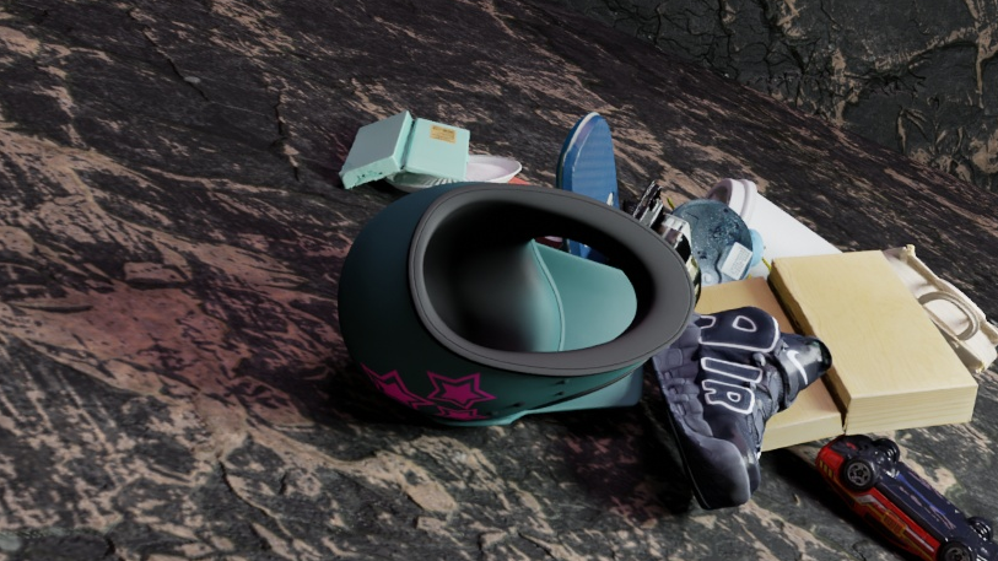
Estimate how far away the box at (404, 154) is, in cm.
127.9
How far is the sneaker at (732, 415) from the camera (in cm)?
94.7
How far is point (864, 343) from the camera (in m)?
1.07
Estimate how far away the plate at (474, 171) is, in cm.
128.4
